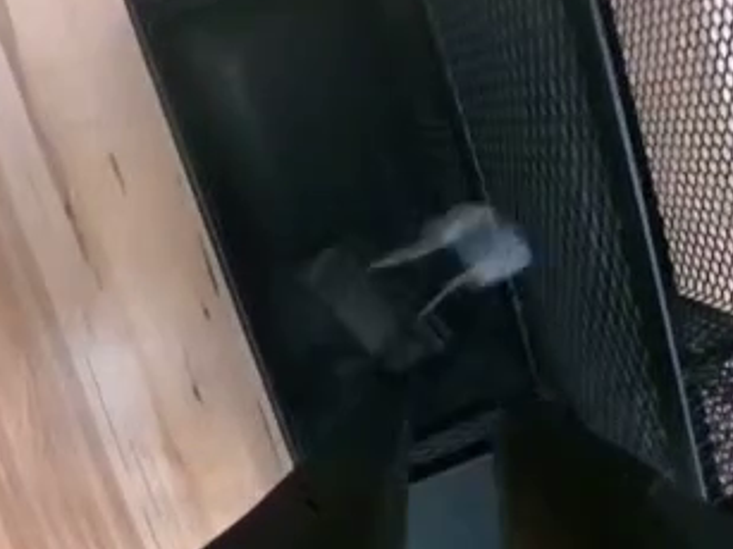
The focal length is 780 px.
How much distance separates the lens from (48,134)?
17.0cm

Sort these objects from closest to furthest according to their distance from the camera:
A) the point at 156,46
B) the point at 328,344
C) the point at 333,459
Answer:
the point at 333,459 < the point at 156,46 < the point at 328,344

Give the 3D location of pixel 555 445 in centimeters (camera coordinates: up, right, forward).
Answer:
(-1.8, 2.0, 8.3)

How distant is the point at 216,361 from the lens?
18.6 cm

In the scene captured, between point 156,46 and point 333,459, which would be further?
point 156,46

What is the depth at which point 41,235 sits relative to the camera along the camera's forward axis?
173 millimetres

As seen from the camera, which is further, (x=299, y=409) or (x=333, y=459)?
(x=299, y=409)

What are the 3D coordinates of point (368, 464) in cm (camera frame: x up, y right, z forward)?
(-1.9, 0.0, 7.9)

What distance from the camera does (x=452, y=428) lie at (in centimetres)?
19.6

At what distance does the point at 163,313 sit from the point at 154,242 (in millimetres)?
17

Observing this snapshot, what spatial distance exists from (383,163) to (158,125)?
5.1 centimetres

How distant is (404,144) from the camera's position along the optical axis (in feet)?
0.598

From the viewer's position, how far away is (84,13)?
167mm

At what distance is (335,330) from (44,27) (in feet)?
0.303

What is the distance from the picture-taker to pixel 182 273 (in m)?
0.181

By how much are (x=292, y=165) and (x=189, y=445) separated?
0.234 ft

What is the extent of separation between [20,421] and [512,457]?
0.131m

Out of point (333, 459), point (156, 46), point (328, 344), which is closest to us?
point (333, 459)

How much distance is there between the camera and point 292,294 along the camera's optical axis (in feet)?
0.607

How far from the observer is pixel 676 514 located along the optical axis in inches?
2.64

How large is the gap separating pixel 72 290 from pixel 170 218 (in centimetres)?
2.7

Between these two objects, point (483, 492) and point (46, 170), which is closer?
point (46, 170)

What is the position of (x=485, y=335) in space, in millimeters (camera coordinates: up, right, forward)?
(-15, 30, 194)
